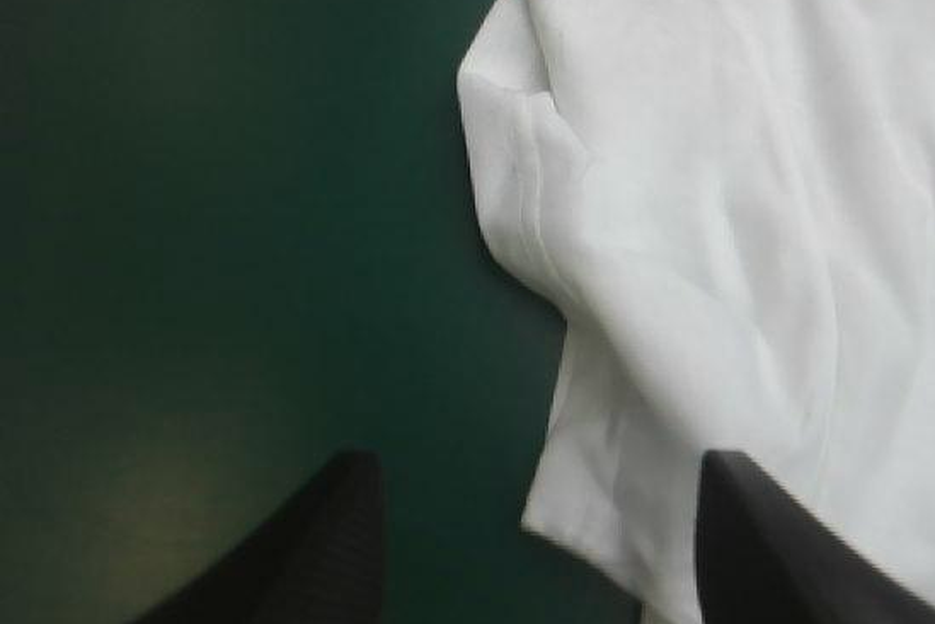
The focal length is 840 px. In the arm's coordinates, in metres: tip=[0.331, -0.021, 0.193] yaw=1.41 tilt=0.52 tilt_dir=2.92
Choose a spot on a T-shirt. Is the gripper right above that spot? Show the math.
T-shirt: pixel (780, 152)
Going straight down, the gripper lands at: (533, 469)
Error right in the image ≈ 0.071 m
Error up in the image ≈ 0.085 m
Image right, in the arm's axes = (cos(yaw), sin(yaw)) = (cos(1.41), sin(1.41)) = (0.160, 0.987)
Image up, in the arm's axes = (-sin(yaw), cos(yaw)) = (-0.987, 0.160)
Move = error right · image right + error up · image up = 0.071 · (0.160, 0.987) + 0.085 · (-0.987, 0.160) = (-0.073, 0.084) m
Target = tip + move = (0.331, -0.021) + (-0.073, 0.084) = (0.258, 0.063) m
Distance to move = √((-0.073)² + 0.084²) = 0.111 m
Lined up (within 0.02 m)? 0.111 ≥ 0.02, so no
